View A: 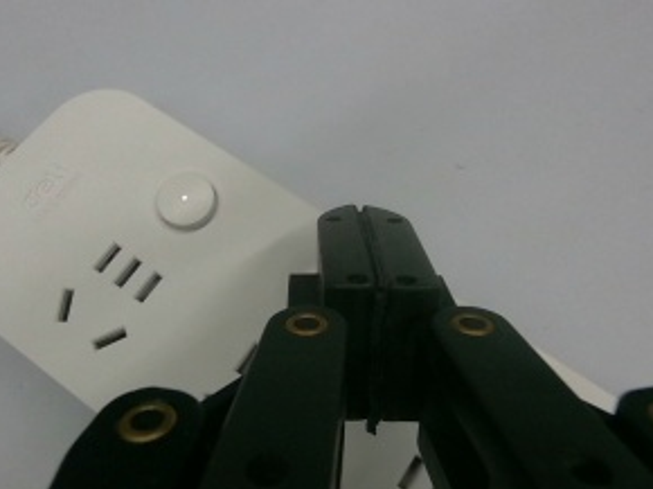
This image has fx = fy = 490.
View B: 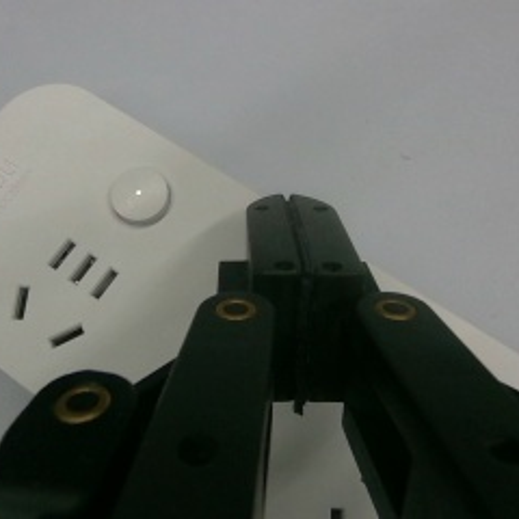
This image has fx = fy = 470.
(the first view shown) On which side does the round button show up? left
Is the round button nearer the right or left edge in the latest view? left
